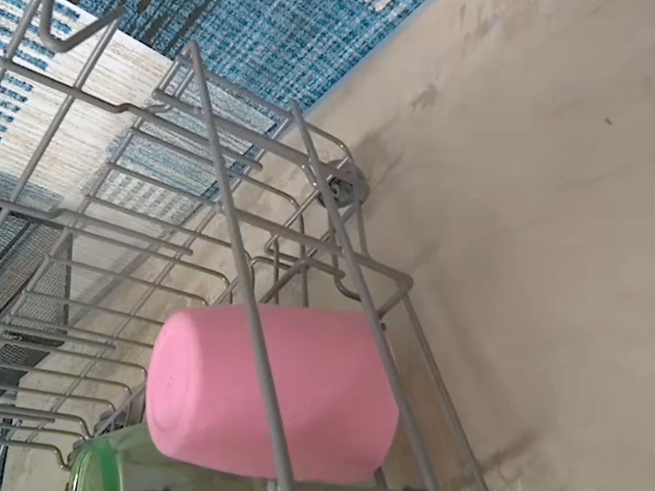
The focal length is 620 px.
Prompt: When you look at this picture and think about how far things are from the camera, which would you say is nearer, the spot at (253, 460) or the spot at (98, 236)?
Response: The spot at (253, 460), I think.

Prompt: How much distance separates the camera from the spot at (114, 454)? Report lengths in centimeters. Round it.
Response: 32 centimetres from the camera.

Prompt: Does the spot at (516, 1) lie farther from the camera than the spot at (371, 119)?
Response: No

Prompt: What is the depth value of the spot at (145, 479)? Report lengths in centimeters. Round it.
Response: Around 32 centimetres.

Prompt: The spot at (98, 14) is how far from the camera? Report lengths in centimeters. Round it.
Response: Depth: 46 centimetres.

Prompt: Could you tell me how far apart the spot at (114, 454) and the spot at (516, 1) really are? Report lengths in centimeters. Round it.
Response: Roughly 34 centimetres.

